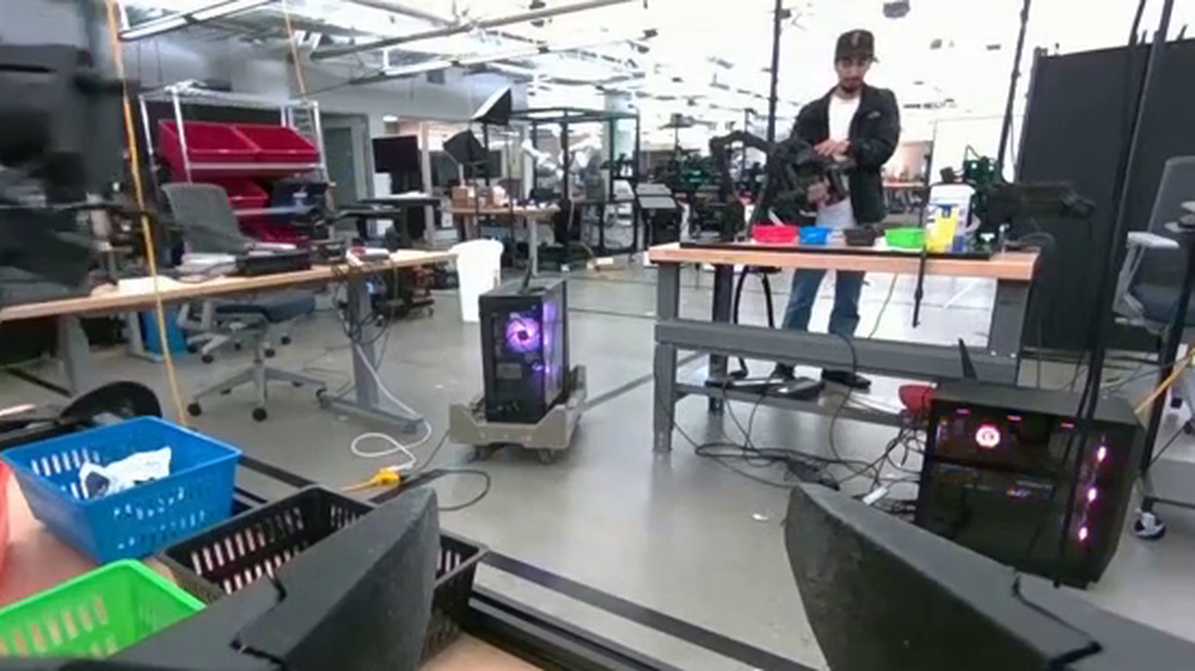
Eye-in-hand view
1. Splitting the image down the middle, would the left piece hold less or more of the blue bin at x=122, y=527 than the right piece?
more
2. Suppose a robot drags the blue bin at x=122, y=527 a little to the left. Relative to the image, is that toward the centre or away from the centre?
away from the centre
